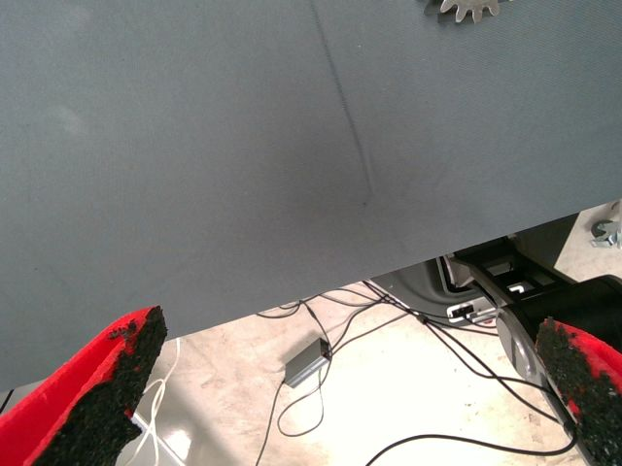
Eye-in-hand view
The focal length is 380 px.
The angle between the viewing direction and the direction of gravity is 29 deg.
